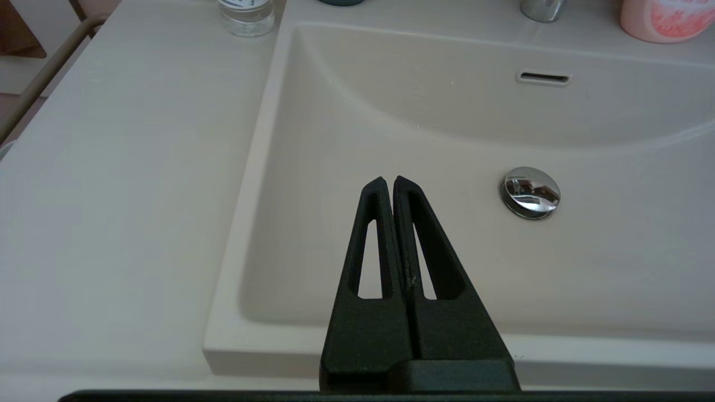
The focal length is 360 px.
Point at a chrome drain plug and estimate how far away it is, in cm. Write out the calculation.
Position in the image: (529, 190)
Endpoints: (508, 171), (550, 213)
Size in pixels = sqrt((550 - 508)^2 + (213 - 171)^2) = 59 px
Physical size: about 7.0 cm
Distance = focal length * physical size / size in pixels = 360 * 7.0 / 59 = 42.7 cm
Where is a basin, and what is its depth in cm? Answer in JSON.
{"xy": [400, 96], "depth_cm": 45.0}
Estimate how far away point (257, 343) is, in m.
0.210
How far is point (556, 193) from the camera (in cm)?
43.6
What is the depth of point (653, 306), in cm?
37.4
